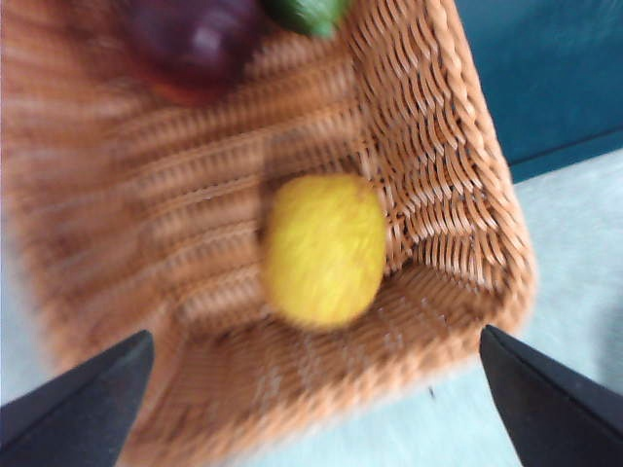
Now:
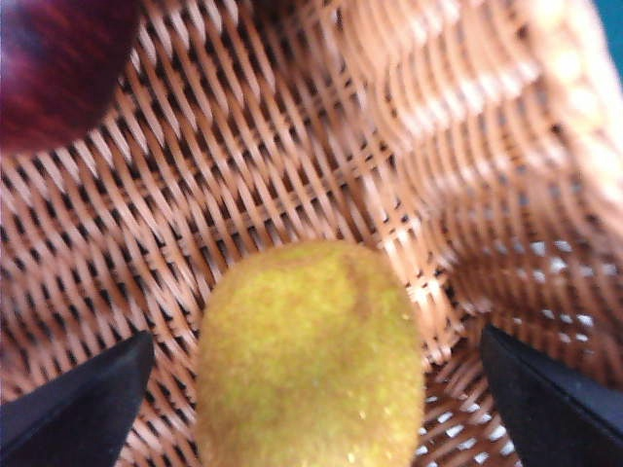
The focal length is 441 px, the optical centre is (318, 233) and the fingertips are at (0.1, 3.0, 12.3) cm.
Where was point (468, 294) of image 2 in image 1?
[416, 229]
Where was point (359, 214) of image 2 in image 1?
[356, 173]
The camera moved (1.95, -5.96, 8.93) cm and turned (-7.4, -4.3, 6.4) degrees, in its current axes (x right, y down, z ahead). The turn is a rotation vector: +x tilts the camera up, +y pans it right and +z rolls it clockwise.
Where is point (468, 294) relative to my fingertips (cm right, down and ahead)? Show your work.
Match in image 1: (416, 229)
Lens distortion: small
Without the rotation = (416, 229) rotated by (7.4, 4.3, -6.4) degrees = (448, 158)
Shift in y = 158 - 294 = -136 px
Pixels from centre = 158 - 233 = -75 px
Depth = (focal length · move down - pixels from centre · move ahead) / shift = (441 · (-5.96) - (-75) · 8.93) / (-136) = (-2628.36 - (-669.75)) / (-136) = -1958.61 / (-136) = 14.4 cm
Right of the camera = (x - centre x) · depth / focal length = (468 - 318) · 14.4 / 441 = 4.9 cm
Down from the camera = (y - centre y) · depth / focal length = (294 - 233) · 14.4 / 441 = 2.0 cm
Offset = (right, down, depth) - fingertips = (4.9, 2.0, 14.4) - (0.1, 3.0, 12.3) = (4.8, -1.0, 2.1) cm
Is that point where the fingertips would close? no
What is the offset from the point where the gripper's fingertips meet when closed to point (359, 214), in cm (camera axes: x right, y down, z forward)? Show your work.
Match in image 1: (356, 173)
Lens distortion: small
Without the rotation = (356, 173) rotated by (7.4, 4.3, -6.4) degrees = (381, 107)
Shift in y = 107 - 214 = -107 px
Pixels from centre = 107 - 233 = -126 px
Depth = (focal length · move down - pixels from centre · move ahead) / shift = (441 · (-5.96) - (-126) · 8.93) / (-107) = (-2628.36 - (-1125.18)) / (-107) = -1503.18 / (-107) = 14.0 cm
Right of the camera = (x - centre x) · depth / focal length = (359 - 318) · 14.0 / 441 = 1.3 cm
Down from the camera = (y - centre y) · depth / focal length = (214 - 233) · 14.0 / 441 = -0.6 cm
Offset = (right, down, depth) - fingertips = (1.3, -0.6, 14.0) - (0.1, 3.0, 12.3) = (1.2, -3.6, 1.7) cm
Is that point where the fingertips would close? no
